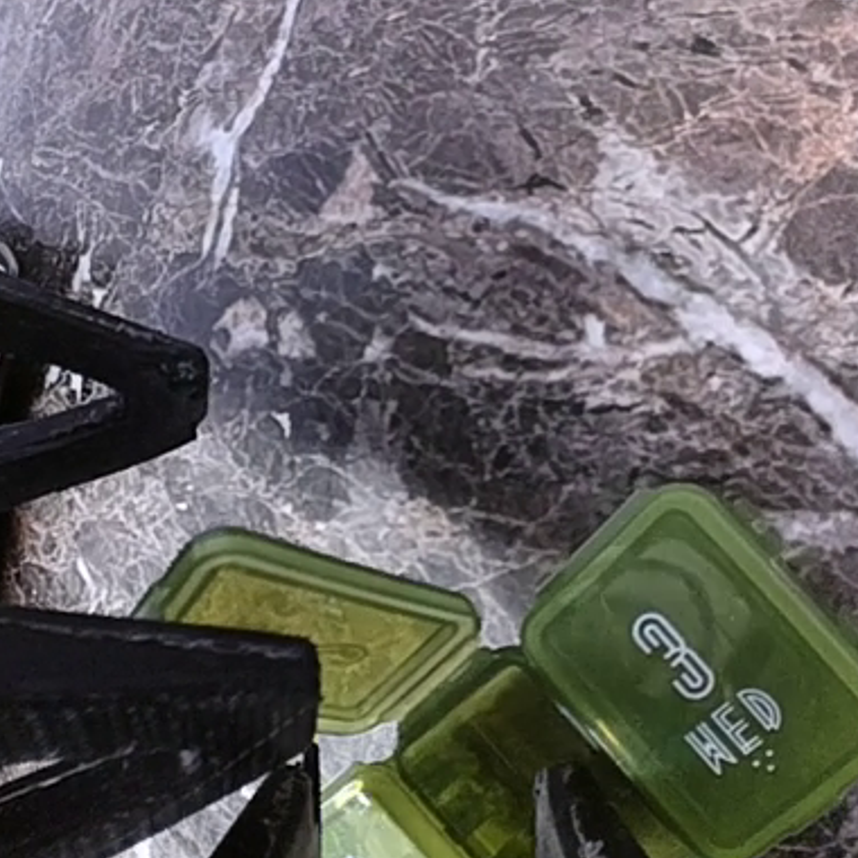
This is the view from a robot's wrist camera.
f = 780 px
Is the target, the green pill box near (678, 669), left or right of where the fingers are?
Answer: right
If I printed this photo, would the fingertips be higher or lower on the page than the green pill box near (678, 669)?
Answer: lower
